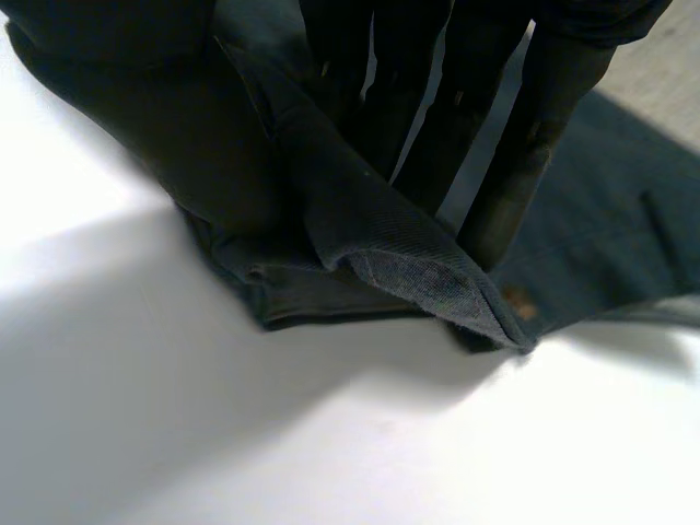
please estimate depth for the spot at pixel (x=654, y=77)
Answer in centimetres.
57.1 centimetres
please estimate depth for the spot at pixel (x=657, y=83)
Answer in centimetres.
57.1 centimetres
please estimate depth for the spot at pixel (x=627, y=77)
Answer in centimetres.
58.7 centimetres
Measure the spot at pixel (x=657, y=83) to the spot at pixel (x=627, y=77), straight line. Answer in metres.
0.038 metres
